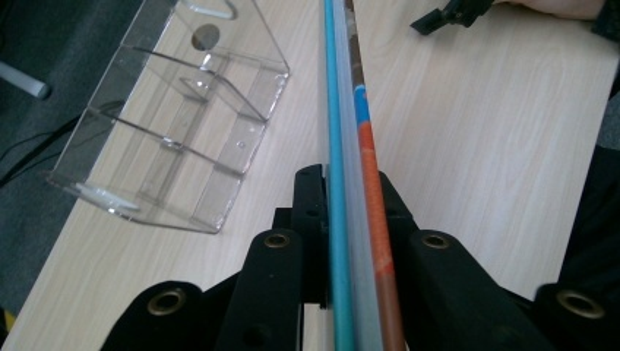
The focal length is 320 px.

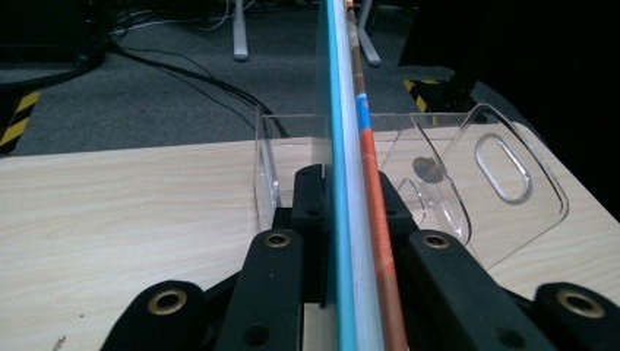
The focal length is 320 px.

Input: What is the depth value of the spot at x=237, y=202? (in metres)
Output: 0.379 m
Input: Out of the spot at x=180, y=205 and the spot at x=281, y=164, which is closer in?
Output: The spot at x=180, y=205
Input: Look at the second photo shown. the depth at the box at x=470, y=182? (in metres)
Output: 0.365 m
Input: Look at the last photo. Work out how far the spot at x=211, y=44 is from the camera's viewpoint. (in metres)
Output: 1.722 m
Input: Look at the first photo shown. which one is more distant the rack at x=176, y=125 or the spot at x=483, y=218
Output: The rack at x=176, y=125
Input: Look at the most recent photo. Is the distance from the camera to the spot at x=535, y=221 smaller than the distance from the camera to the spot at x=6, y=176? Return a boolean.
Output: True
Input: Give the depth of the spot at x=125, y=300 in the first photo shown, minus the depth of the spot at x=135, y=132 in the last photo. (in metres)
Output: -0.845 m
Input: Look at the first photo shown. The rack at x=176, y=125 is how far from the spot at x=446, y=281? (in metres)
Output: 0.467 m
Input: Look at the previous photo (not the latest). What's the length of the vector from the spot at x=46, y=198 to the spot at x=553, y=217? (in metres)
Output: 1.700 m
